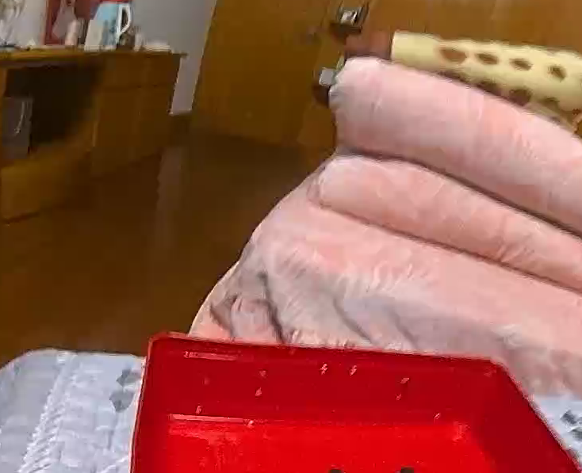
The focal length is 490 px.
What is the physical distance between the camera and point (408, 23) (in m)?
2.96

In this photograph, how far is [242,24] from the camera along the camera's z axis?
11.918 feet

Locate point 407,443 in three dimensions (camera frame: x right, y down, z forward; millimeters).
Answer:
(83, 148, 320)

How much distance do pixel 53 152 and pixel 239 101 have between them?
7.080ft

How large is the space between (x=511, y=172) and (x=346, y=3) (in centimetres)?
287.7

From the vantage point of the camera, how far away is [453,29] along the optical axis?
2.90 meters

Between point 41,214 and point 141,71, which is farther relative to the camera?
point 141,71

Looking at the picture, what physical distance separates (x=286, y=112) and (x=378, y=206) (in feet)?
9.78

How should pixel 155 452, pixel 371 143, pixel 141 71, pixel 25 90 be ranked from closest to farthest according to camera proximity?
pixel 155 452 < pixel 371 143 < pixel 25 90 < pixel 141 71

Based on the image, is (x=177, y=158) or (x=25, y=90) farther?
(x=177, y=158)

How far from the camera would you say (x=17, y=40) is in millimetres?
1842

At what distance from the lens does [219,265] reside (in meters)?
1.66

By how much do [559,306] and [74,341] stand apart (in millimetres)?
1106

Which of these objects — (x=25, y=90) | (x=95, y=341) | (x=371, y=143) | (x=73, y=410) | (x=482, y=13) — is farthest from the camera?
(x=482, y=13)

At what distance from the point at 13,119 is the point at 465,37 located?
8.630 ft

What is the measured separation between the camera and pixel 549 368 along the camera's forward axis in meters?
0.69

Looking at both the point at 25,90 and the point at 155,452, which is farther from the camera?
the point at 25,90

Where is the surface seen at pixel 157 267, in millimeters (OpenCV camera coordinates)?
(-438, 86, 1562)

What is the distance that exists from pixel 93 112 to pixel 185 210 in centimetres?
62.3

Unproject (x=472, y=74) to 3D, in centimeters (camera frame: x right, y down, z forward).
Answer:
(32.9, -32.9, 86.0)

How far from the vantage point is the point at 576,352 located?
26.97 inches

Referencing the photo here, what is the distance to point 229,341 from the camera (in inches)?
11.39

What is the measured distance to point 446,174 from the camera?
0.89 meters
